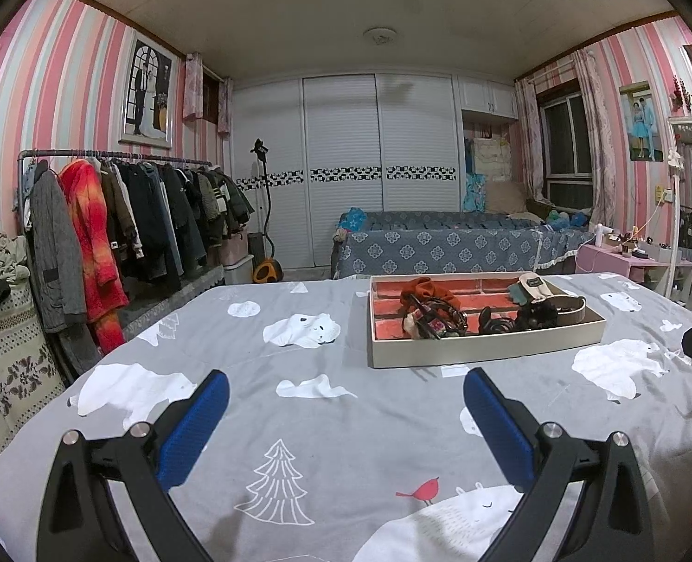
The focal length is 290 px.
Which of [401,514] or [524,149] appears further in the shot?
[524,149]

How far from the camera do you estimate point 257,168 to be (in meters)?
3.343

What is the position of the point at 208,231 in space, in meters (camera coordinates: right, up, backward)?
(-1.063, 0.386, -2.009)

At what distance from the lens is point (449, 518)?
0.120m

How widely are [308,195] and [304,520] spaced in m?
3.561

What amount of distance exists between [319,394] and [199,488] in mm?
144

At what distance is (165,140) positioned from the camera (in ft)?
6.460

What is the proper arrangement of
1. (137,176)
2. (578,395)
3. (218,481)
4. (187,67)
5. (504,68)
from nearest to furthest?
(218,481)
(578,395)
(137,176)
(187,67)
(504,68)

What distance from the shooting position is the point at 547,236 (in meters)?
1.514

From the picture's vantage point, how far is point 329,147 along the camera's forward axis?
3266mm

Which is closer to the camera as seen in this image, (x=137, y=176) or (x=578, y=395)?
(x=578, y=395)

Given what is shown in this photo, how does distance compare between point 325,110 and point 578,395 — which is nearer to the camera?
point 578,395

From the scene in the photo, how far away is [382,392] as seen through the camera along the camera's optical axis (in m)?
0.257

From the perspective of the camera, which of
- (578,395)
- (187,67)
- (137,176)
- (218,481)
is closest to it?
(218,481)

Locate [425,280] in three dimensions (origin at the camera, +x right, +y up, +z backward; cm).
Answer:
(11.6, 0.1, -40.5)

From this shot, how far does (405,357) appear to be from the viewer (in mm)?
292

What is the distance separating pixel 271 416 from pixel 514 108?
4.374m

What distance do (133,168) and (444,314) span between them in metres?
1.725

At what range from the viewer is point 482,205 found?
334.9 centimetres

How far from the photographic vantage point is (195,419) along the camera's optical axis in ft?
0.220

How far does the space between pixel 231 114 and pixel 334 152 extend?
147.0 centimetres

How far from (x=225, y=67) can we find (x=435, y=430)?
3850mm

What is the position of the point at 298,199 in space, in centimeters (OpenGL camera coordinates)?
(-59.5, 102.3, -345.7)
